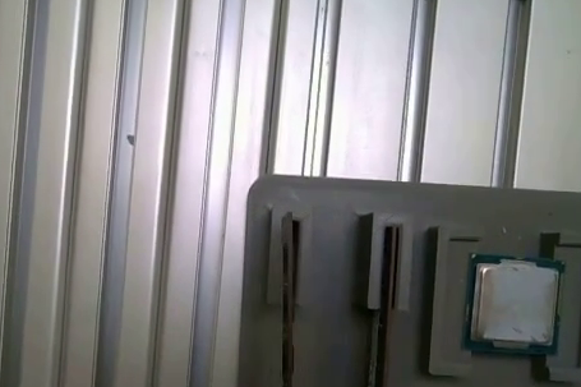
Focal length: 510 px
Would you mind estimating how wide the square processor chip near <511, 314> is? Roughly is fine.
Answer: Maybe 35 mm.
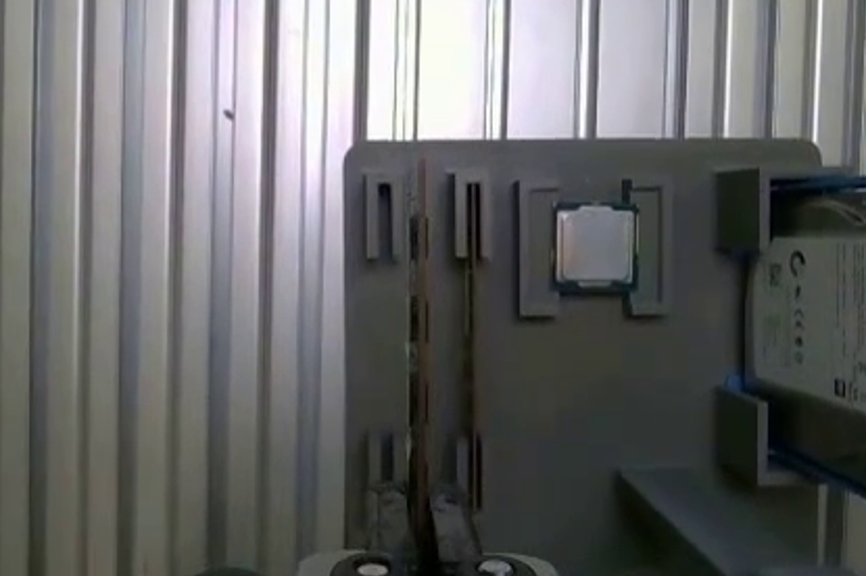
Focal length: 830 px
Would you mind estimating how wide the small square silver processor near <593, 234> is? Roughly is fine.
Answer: Maybe 34 mm.
